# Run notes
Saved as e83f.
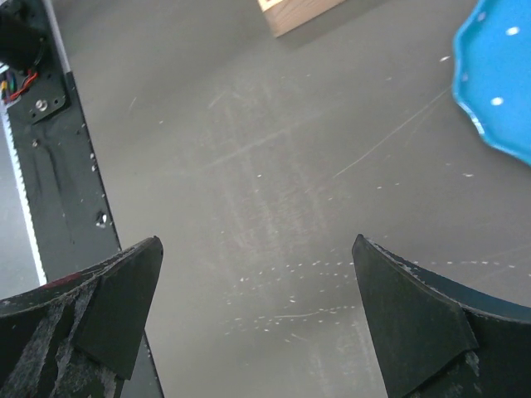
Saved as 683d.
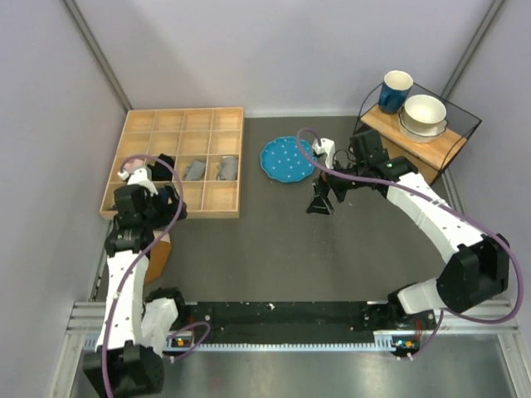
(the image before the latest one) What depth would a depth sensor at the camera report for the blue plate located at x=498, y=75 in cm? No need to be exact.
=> 28 cm
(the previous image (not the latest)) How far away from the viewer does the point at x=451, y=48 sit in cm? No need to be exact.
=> 30 cm
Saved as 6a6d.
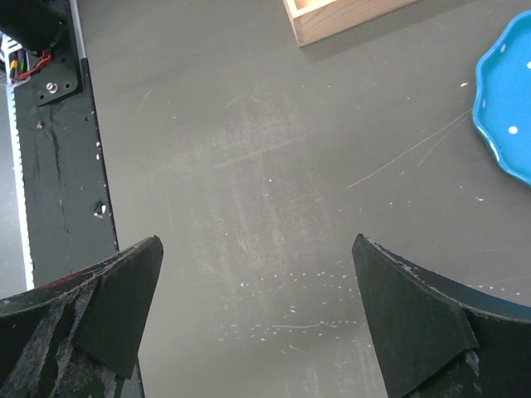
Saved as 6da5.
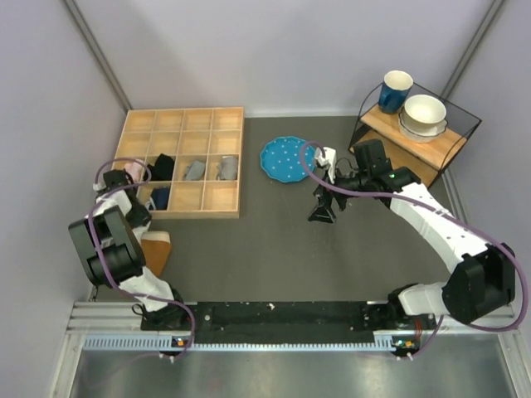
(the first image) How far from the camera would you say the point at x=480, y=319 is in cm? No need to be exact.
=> 7 cm
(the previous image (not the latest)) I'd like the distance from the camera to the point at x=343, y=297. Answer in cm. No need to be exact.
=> 31 cm
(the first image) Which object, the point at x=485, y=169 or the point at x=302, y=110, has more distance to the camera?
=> the point at x=302, y=110
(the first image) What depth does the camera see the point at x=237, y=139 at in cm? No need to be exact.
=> 36 cm
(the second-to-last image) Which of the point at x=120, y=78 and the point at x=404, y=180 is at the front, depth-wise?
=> the point at x=404, y=180
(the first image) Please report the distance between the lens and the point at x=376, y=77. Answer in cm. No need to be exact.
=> 32 cm
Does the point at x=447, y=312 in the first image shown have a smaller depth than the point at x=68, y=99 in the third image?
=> yes
